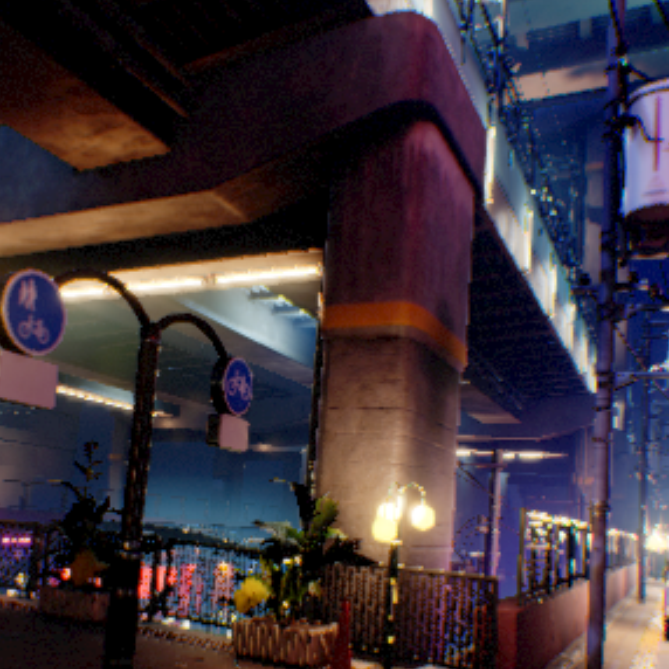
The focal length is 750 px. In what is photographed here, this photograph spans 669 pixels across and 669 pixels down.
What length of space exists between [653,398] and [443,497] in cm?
6522

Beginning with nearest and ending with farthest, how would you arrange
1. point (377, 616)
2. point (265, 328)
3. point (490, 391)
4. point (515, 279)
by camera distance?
point (377, 616)
point (515, 279)
point (265, 328)
point (490, 391)

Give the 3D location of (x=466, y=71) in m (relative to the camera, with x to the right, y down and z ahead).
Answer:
(2.60, -5.32, 16.87)

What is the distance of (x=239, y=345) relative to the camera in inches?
1064

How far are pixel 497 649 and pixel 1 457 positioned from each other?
5411 cm

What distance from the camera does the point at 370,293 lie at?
11292 mm

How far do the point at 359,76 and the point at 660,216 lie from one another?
4592 mm

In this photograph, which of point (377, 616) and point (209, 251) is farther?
point (209, 251)

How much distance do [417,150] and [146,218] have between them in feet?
16.3

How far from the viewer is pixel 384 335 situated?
36.6ft

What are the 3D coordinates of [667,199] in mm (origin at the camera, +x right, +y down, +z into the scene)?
(4001, -1554, 10074)

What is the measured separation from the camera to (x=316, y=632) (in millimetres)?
8366

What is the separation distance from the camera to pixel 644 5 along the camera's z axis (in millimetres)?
33323

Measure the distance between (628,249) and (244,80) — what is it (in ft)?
21.0

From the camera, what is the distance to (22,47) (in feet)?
33.3

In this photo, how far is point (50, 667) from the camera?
276 inches

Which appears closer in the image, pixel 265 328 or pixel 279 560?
pixel 279 560

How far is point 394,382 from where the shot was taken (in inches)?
430

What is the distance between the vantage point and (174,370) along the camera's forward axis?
4041 centimetres

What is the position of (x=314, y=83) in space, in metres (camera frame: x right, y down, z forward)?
(-0.39, -3.71, 11.94)

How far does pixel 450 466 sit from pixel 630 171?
5.16 meters

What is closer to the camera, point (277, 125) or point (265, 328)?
point (277, 125)

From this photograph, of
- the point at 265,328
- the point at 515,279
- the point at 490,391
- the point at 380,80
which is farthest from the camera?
the point at 490,391
